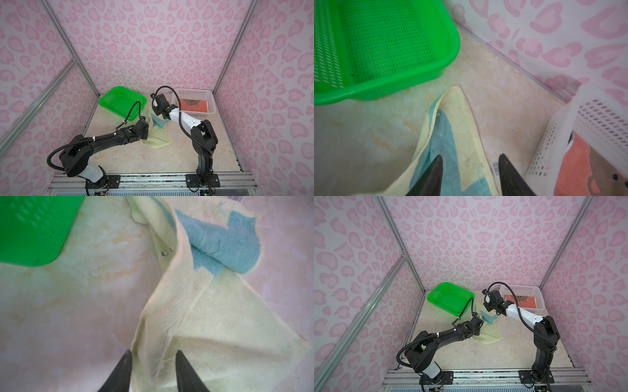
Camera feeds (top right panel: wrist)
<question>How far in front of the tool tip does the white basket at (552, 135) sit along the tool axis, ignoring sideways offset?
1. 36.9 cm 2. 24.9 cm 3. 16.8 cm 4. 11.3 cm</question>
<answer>4</answer>
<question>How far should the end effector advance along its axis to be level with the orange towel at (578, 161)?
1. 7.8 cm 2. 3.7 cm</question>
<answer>1</answer>
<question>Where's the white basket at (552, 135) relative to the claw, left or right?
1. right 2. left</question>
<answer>1</answer>
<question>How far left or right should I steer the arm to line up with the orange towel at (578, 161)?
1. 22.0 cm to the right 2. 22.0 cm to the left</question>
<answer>1</answer>
